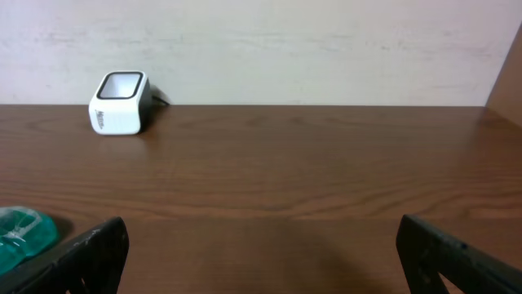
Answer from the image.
The gripper tips — how far from the bottle near 24,238? Give it in cm. Leave out the unit.

27.6

Robot, how far are your fingertips from the scanner near 119,104? Give it in cm. Leave out the unit.

44.9

